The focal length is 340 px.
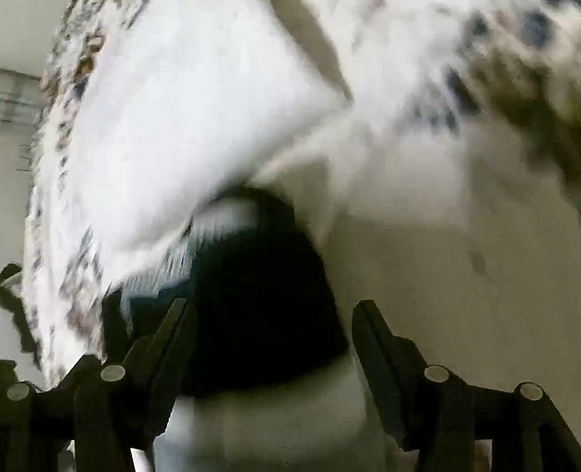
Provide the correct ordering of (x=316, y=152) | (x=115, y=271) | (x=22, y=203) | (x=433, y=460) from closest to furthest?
(x=433, y=460) → (x=316, y=152) → (x=115, y=271) → (x=22, y=203)

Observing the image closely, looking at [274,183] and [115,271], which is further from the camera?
[115,271]

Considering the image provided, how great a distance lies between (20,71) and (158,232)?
155.0 cm

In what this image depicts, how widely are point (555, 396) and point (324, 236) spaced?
0.577 ft

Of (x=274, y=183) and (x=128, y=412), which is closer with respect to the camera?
(x=128, y=412)

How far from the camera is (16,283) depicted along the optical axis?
114.3 cm

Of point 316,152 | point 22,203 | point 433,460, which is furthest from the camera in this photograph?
point 22,203

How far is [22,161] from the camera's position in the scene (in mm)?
1350

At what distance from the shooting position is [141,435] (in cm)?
6.4

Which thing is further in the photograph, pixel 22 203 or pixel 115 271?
pixel 22 203

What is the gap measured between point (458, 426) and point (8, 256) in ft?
6.017

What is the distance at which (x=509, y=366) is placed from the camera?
0.148 m

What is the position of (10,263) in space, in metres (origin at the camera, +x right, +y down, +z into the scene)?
(-1.326, 0.159, 1.226)

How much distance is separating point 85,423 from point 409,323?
0.565 ft

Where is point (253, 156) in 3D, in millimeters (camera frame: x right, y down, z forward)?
(-26, -57, 238)

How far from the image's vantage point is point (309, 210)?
225 millimetres

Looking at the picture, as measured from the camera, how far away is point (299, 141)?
0.745 ft

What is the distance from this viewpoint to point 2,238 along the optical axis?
1233mm

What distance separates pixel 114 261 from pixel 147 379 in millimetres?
344

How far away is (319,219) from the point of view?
0.727ft

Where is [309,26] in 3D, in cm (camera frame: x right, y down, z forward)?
(1.5, -15.7, 22.3)

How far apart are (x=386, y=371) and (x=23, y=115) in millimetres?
1765

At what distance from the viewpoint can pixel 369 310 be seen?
0.347ft
